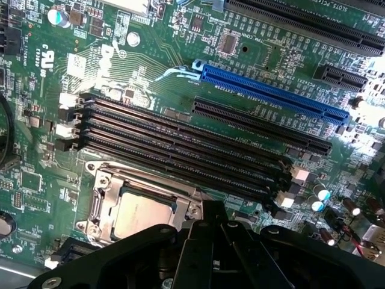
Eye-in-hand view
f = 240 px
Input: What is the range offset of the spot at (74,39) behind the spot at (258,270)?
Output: 2.8 inches.
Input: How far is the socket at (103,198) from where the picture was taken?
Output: 7.0 inches.
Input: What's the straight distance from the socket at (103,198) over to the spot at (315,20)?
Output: 7.0 inches.
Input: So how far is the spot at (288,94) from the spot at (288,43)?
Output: 1.2 inches.
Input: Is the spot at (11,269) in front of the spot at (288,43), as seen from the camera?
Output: No.
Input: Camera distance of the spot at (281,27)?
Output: 5.3 inches.
